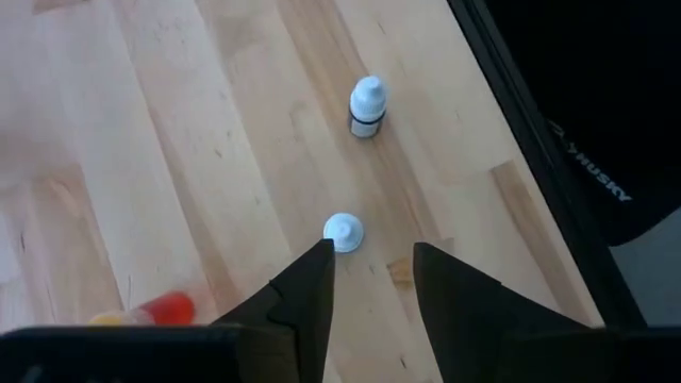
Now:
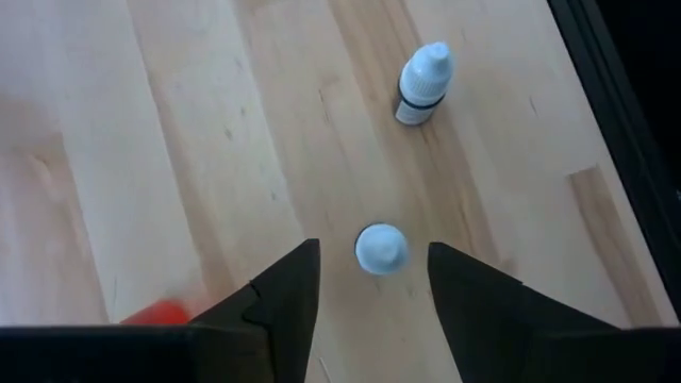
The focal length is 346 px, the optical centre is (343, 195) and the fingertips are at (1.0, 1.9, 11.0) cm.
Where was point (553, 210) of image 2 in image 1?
[480, 197]
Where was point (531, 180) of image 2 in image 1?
[461, 175]
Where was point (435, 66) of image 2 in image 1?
[372, 93]
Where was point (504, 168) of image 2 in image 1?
[440, 166]
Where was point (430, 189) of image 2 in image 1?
[383, 187]
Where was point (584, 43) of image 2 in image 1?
[492, 60]
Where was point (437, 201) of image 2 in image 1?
[389, 196]
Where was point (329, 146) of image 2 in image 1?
[300, 158]
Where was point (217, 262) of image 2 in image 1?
[214, 258]
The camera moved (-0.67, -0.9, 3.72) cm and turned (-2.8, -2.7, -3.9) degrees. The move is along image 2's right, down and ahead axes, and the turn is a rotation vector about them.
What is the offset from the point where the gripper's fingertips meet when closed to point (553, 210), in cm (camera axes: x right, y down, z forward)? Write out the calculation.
In image 1: (480, 197)
Lens distortion: small
Corrected for the turn = (480, 197) rotated by (2.8, 2.7, 3.9) degrees = (499, 190)
Shift in x = 499 − 553 = -54 px
Pixels from centre = 499 − 343 = 156 px
Depth = (focal length × move right − pixels from centre × move ahead) / shift = (346 × (-0.67) − 156 × 3.72) / (-54) = (-231.82 − 580.32) / (-54) = -812.14 / (-54) = 15.0 cm
Right of the camera = (x − centre x) × depth / focal length = (553 − 343) × 15.0 / 346 = 9.1 cm
Down from the camera = (y − centre y) × depth / focal length = (210 − 195) × 15.0 / 346 = 0.7 cm
From the fingertips = (right, down, depth) − fingertips = (9.1, 0.7, 15.0) − (1.0, 1.9, 11.0) = (8.1, -1.2, 4.0) cm
Is that point where the fingertips would close? no
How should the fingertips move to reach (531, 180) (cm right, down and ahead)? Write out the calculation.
In image 1: (461, 175)
Lens distortion: small
Corrected for the turn = (461, 175) rotated by (2.8, 2.7, 3.9) degrees = (482, 166)
Shift in x = 482 − 531 = -49 px
Pixels from centre = 482 − 343 = 139 px
Depth = (focal length × move right − pixels from centre × move ahead) / shift = (346 × (-0.67) − 139 × 3.72) / (-49) = (-231.82 − 517.08) / (-49) = -748.9 / (-49) = 15.3 cm
Right of the camera = (x − centre x) × depth / focal length = (531 − 343) × 15.3 / 346 = 8.3 cm
Down from the camera = (y − centre y) × depth / focal length = (180 − 195) × 15.3 / 346 = -0.7 cm
From the fingertips = (right, down, depth) − fingertips = (8.3, -0.7, 15.3) − (1.0, 1.9, 11.0) = (7.3, -2.6, 4.3) cm
Is that point where the fingertips would close? no
